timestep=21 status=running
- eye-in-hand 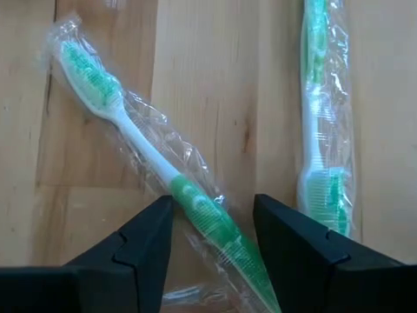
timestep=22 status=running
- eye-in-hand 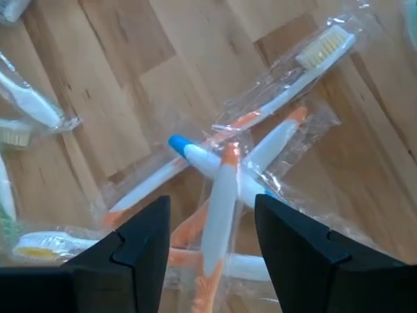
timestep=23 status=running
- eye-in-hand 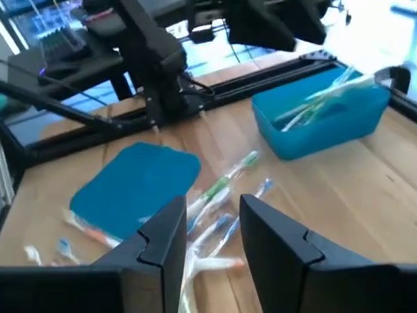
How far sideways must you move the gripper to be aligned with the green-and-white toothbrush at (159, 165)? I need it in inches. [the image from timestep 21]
Left 0.9 inches.

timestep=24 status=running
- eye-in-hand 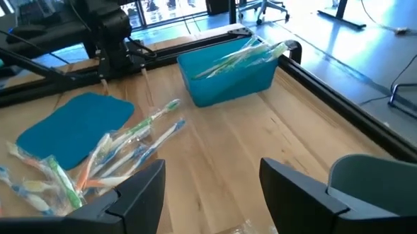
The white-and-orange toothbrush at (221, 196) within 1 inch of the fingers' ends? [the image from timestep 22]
No.

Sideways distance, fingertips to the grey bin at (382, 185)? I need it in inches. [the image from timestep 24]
Right 7.3 inches.

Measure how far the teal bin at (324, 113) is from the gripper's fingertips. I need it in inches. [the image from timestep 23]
15.6 inches.

